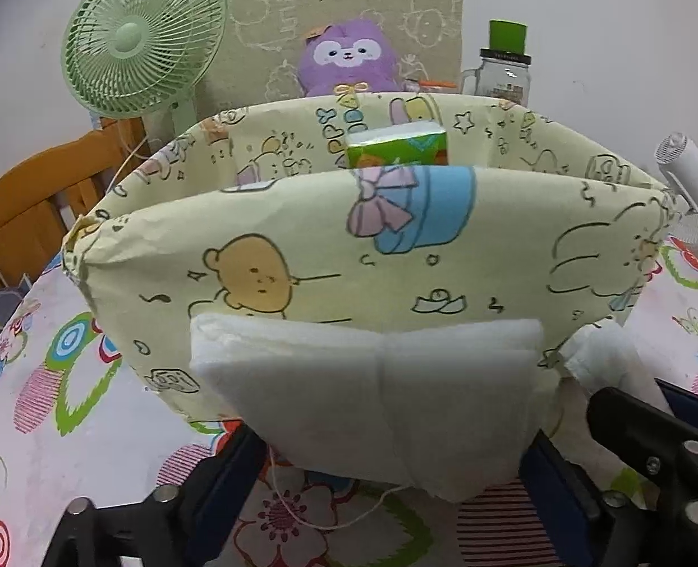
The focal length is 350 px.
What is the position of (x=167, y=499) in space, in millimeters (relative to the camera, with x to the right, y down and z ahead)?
(-46, 50, 63)

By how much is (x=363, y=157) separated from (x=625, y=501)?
17.9 cm

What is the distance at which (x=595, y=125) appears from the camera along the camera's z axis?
514 millimetres

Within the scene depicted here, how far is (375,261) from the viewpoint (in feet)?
0.263

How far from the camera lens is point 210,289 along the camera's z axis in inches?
3.20

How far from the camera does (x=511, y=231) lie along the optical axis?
7.6cm

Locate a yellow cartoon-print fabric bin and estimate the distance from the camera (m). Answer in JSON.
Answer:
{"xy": [385, 252], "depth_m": 0.079}

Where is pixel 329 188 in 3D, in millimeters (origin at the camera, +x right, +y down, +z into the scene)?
(-4, -20, 71)

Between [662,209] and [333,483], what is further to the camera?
[333,483]

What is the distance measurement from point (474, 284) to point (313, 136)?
0.156 m

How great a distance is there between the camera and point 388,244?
0.254ft

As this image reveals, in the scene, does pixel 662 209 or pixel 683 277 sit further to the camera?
pixel 683 277

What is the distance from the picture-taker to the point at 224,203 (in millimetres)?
71

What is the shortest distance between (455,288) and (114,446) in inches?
6.69

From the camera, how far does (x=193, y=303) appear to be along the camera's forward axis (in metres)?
0.084

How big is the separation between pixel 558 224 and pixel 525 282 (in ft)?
0.065

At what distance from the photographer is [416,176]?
7.0cm

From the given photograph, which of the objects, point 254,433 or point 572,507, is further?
point 254,433
